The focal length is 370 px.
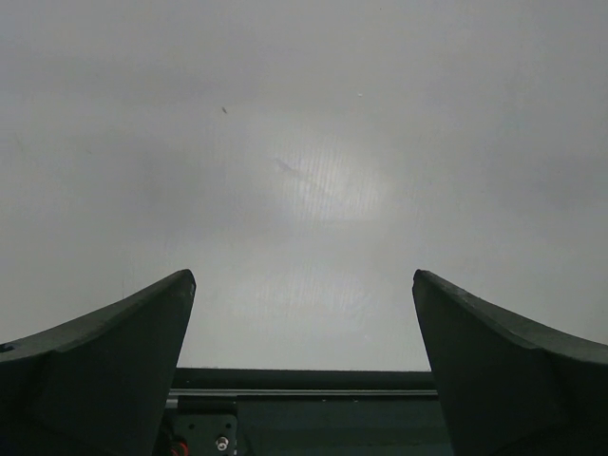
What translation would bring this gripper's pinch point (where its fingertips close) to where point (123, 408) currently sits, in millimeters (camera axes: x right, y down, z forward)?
(-44, 27, -57)

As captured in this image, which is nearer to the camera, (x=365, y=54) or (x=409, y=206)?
(x=365, y=54)

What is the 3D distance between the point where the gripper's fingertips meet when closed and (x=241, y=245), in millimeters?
241

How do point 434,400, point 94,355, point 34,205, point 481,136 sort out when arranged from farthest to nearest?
1. point 434,400
2. point 481,136
3. point 34,205
4. point 94,355

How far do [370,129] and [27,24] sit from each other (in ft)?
1.041

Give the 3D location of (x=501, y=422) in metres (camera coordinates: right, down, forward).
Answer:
(0.043, 0.042, 0.082)

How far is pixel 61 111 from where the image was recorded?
1.082 feet

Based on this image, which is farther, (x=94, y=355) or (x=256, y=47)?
(x=256, y=47)

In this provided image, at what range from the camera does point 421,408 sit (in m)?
0.461

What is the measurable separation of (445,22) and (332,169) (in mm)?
185

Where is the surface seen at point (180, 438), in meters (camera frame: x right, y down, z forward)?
(-0.140, 0.227, 0.410)

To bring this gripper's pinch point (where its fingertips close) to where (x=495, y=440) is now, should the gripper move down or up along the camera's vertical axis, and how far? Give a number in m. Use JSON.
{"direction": "down", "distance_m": 0.030}

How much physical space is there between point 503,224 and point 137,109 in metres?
0.408

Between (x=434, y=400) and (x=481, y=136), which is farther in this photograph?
(x=434, y=400)

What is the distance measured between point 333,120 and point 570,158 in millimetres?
284

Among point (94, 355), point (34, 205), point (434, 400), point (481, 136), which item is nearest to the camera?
point (94, 355)

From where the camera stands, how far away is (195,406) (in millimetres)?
408

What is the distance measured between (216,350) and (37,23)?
342mm

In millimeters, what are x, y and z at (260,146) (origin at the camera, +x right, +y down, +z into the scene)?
(-45, -85, 365)

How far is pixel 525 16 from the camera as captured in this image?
0.382m

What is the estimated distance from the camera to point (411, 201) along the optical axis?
15.88 inches

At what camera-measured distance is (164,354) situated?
0.119 metres

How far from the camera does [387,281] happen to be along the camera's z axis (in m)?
0.419

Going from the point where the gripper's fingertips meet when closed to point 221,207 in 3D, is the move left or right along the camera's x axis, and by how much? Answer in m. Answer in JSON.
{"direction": "left", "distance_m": 0.082}

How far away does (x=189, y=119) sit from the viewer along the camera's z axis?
34.9cm

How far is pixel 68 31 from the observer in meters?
0.318

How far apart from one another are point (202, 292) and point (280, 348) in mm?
107
